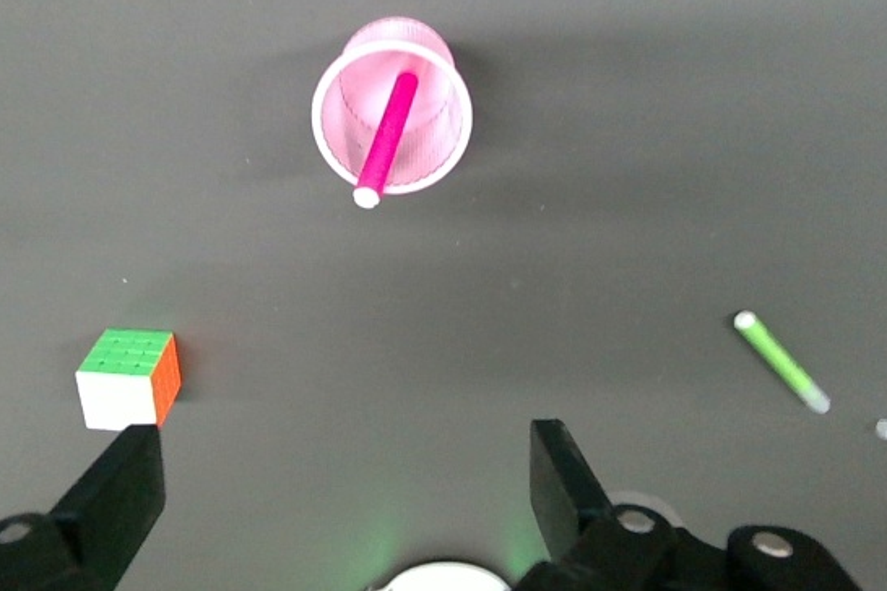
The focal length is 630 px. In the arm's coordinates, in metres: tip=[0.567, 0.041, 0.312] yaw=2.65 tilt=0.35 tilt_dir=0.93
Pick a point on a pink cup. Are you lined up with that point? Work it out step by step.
Pink cup: at (421, 153)
Spot straight below the gripper: (390, 169)
Gap right in the picture ≈ 0.018 m
Gap up in the picture ≈ -0.005 m (measured in the arm's xy plane; from this camera angle, the point appears above the landing spot)
Picture right, in the arm's axes = (cos(yaw), sin(yaw)) = (cos(2.65), sin(2.65)) = (-0.882, 0.472)
Picture up, in the arm's axes = (-sin(yaw), cos(yaw)) = (-0.472, -0.882)
Move = gap right × picture right + gap up × picture up = 0.018 × (-0.882, 0.472) + (-0.005) × (-0.472, -0.882) = (-0.014, 0.013) m
New position = tip + move = (0.567, 0.041) + (-0.014, 0.013) = (0.553, 0.054) m
Length of the move = √((-0.014)² + 0.013²) = 0.019 m
Lined up (within 0.02 m)? 0.019 < 0.02, so yes
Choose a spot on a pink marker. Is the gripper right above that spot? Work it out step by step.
Pink marker: at (392, 124)
Spot straight below the gripper: (390, 169)
Gap right in the picture ≈ 0.001 m
Gap up in the picture ≈ 0.020 m
Picture right, in the arm's axes = (cos(yaw), sin(yaw)) = (cos(2.65), sin(2.65)) = (-0.882, 0.472)
Picture up, in the arm's axes = (-sin(yaw), cos(yaw)) = (-0.472, -0.882)
Move = gap right × picture right + gap up × picture up = 0.001 × (-0.882, 0.472) + 0.020 × (-0.472, -0.882) = (-0.010, -0.017) m
New position = tip + move = (0.567, 0.041) + (-0.010, -0.017) = (0.557, 0.024) m
Length of the move = √((-0.010)² + (-0.017)²) = 0.01972 m
Lined up (within 0.02 m)? 0.01972 < 0.02, so yes
